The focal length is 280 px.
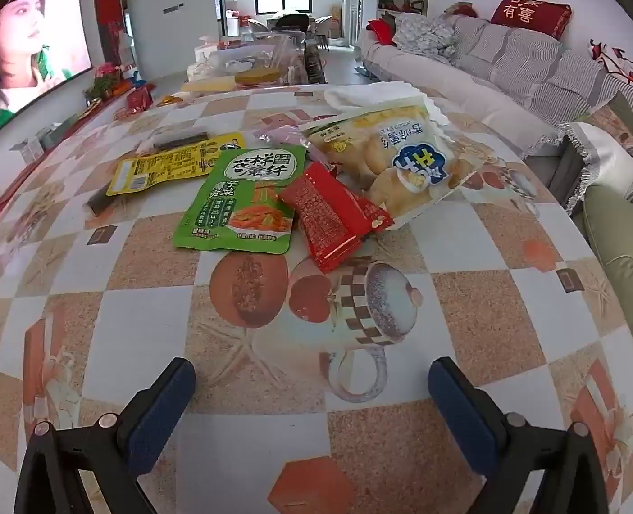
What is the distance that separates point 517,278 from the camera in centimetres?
14.7

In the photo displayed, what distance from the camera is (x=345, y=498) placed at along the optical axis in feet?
0.250

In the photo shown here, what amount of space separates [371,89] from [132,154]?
29.4cm

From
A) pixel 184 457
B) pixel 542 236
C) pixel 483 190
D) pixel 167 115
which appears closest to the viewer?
pixel 184 457

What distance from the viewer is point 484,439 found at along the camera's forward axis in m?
0.057

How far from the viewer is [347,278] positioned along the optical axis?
5.72 inches

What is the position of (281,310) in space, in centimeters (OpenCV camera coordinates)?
(-1.7, 2.6, 13.3)

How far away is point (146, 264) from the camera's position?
15.1 centimetres

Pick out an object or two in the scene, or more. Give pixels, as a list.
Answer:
- grey striped sofa (520, 60)

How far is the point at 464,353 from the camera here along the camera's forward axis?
0.383ft

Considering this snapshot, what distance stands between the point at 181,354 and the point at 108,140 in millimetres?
394

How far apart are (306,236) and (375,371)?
0.087 metres

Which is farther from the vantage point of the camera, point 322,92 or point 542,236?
point 322,92

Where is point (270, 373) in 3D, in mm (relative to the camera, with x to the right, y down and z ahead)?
(-20, 50, 112)

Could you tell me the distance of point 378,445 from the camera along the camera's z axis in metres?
0.091

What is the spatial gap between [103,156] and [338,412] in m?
0.395

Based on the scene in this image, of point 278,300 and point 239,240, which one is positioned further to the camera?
point 239,240

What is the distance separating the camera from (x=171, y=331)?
12.3cm
